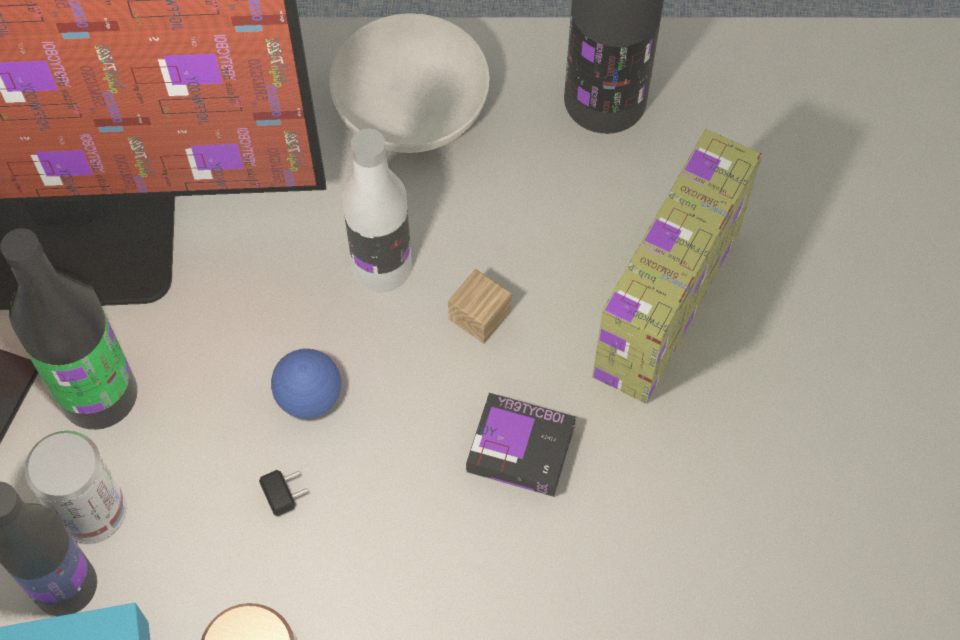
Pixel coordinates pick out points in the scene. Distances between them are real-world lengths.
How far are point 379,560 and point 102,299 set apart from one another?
386 millimetres

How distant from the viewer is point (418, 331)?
1.607m

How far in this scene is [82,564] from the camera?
56.63 inches

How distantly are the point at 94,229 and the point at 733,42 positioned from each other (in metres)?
0.704

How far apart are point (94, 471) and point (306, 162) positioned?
13.94 inches

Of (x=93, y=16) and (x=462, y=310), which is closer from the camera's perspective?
(x=93, y=16)

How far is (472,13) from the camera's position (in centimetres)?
262.5

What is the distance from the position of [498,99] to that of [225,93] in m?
0.381

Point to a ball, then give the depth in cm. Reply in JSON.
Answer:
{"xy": [306, 383], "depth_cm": 151.2}

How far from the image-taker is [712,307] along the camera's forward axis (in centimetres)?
161.8

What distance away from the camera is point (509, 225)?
1.659 metres

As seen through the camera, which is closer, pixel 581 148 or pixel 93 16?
pixel 93 16

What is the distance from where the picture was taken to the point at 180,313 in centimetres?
161.5

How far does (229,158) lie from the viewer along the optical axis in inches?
60.33

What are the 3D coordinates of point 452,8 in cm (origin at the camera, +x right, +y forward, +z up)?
(-4.4, 262.9, 50.3)

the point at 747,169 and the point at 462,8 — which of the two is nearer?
the point at 747,169

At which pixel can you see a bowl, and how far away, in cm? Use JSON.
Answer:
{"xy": [410, 81], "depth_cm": 173.1}

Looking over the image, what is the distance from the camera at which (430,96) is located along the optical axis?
172.2 centimetres

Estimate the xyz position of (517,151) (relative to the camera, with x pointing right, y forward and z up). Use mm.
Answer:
(39, 1697, 176)
